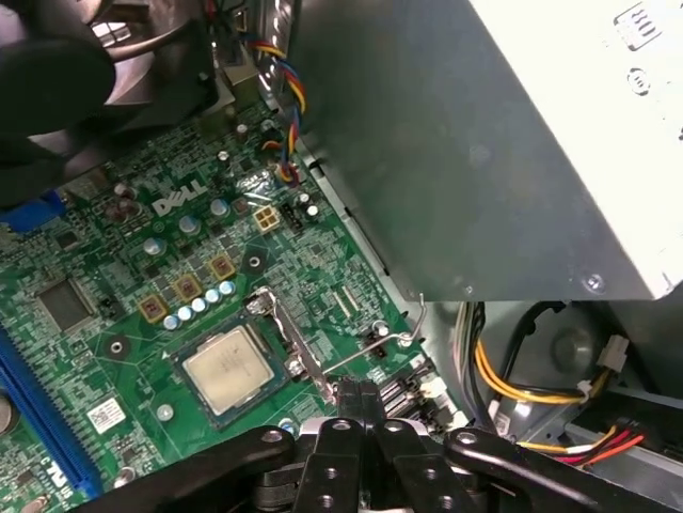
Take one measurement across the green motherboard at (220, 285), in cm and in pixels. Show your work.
Actual size ≈ 15.9 cm
Endpoints: (48, 393), (336, 214)
Size in pixels = √((336 − 48)² + (393 − 214)²) = 339 px
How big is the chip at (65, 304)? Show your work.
Actual size ≈ 2.2 cm
Endpoints: (52, 284), (79, 325)
Size in pixels = √((79 − 52)² + (325 − 284)²) = 49 px
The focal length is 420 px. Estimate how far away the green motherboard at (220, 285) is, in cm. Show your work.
Distance = focal length × actual size ÷ size in pixels = 420 × 15.9 ÷ 339 = 19.7 cm
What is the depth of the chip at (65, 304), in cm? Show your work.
Distance = focal length × actual size ÷ size in pixels = 420 × 2.2 ÷ 49 = 18.9 cm
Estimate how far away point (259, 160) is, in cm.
21.8
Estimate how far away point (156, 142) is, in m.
0.209
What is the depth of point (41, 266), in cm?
19.3
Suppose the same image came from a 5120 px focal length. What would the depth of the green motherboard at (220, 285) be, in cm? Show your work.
Distance = focal length × actual size ÷ size in pixels = 5120 × 15.9 ÷ 339 = 240.1 cm
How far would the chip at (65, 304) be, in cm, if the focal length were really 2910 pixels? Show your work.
Distance = focal length × actual size ÷ size in pixels = 2910 × 2.2 ÷ 49 = 130.7 cm
